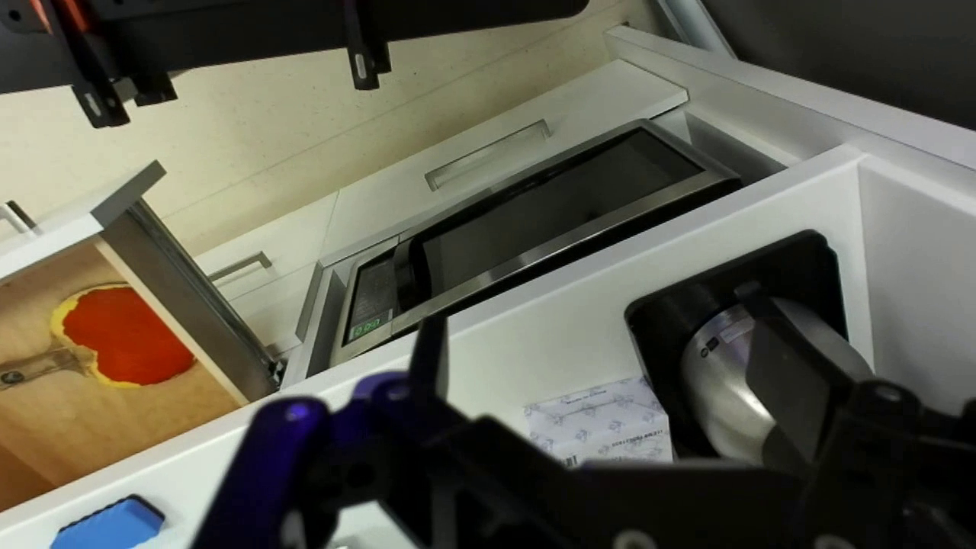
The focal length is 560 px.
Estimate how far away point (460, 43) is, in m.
1.289
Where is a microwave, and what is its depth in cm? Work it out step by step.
Pixel: (631, 178)
Edges: (341, 305), (698, 150)
Size in the image = √((698 − 341)² + (305 − 150)²) = 389 px
Actual size ≈ 54.9 cm
Depth = focal length × actual size ÷ size in the image = 560 × 54.9 ÷ 389 = 79.0 cm
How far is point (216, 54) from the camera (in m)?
0.456
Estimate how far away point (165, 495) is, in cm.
64.0
